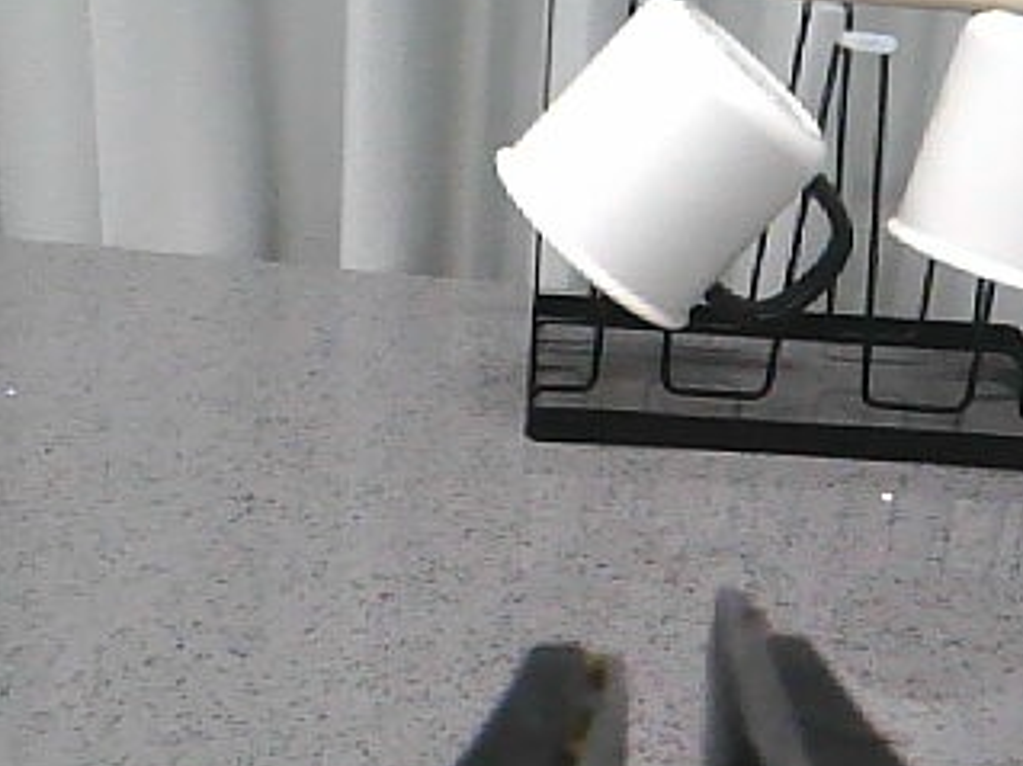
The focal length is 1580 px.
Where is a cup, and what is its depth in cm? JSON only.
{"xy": [675, 145], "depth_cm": 53.6}
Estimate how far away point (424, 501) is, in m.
0.554
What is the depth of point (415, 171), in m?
0.759
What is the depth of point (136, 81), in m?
0.731
